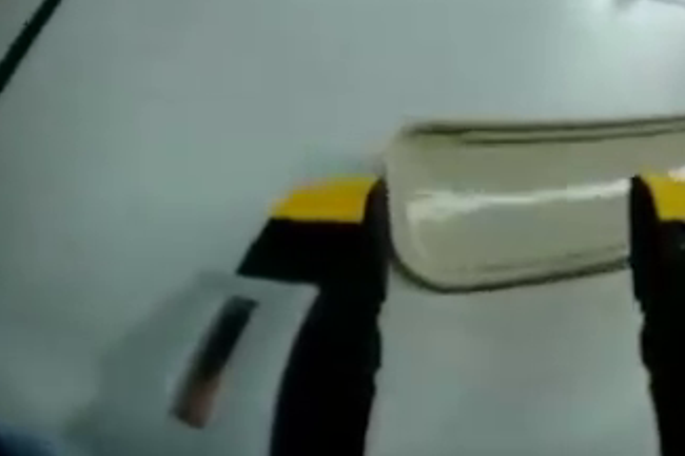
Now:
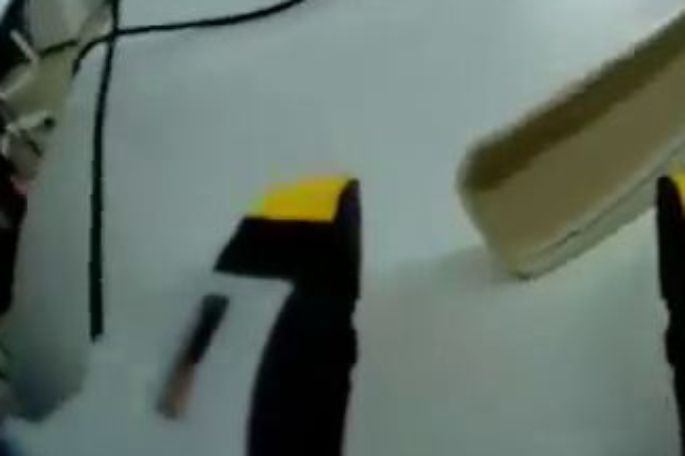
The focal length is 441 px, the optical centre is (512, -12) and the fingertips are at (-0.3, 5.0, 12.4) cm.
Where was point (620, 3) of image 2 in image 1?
[650, 81]
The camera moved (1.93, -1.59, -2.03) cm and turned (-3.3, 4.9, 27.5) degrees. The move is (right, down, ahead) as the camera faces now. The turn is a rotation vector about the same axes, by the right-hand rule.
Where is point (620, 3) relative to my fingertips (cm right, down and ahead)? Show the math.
In image 1: (650, 81)
Lens distortion: too large to triangulate
Estimated depth ≈ 32.9 cm
Right of the camera = (x - centre x) · depth / focal length = (620 - 512) · 32.9 / 441 = 8.1 cm
Down from the camera = (y - centre y) · depth / focal length = (3 - (-12)) · 32.9 / 441 = 1.1 cm
Offset = (right, down, depth) - fingertips = (8.1, 1.1, 32.9) - (-0.3, 5.0, 12.4) = (8.4, -3.9, 20.5) cm
Between the fingers? no
